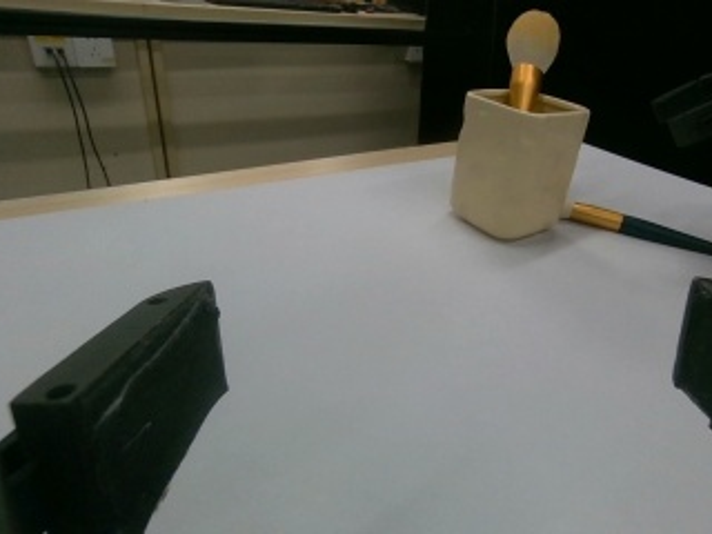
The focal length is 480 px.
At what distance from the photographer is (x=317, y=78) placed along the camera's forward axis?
1.650 meters

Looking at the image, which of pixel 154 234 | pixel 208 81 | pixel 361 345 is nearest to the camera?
pixel 361 345

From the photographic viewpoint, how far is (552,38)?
374 millimetres

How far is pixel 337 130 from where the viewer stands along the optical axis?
1.779 metres

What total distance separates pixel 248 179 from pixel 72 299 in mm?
242

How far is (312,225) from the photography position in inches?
16.00

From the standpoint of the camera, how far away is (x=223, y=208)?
42.6cm

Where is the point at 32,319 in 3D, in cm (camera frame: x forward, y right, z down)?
(28.7, -18.0, 2.9)

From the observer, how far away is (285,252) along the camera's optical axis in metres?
0.366

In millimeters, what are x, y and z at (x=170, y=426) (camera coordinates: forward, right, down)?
(77, -28, 24)

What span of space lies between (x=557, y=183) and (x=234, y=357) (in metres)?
0.286

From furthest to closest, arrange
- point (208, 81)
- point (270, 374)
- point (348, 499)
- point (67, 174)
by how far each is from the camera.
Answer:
point (208, 81) → point (67, 174) → point (270, 374) → point (348, 499)

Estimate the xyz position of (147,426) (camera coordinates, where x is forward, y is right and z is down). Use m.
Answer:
(0.071, -0.029, 0.023)

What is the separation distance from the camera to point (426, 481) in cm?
20.4

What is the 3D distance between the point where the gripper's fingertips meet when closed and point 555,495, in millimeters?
141

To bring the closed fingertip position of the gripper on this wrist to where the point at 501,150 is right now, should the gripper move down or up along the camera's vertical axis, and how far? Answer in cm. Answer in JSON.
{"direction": "up", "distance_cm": 9.8}

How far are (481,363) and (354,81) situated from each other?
162.5cm

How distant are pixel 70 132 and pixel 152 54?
0.299 meters

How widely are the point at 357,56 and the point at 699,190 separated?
4.499 ft

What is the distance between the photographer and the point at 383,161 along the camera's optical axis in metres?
0.616

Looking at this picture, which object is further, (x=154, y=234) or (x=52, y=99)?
(x=52, y=99)

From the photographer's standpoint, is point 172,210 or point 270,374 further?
point 172,210

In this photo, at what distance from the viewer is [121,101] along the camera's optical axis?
1.372m

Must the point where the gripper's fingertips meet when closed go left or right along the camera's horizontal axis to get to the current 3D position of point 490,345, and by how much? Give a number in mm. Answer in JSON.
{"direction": "right", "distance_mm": 60}

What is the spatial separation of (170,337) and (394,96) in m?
1.901

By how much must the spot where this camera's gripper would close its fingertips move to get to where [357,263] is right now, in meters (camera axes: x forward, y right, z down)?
(0.246, -0.019, -0.010)
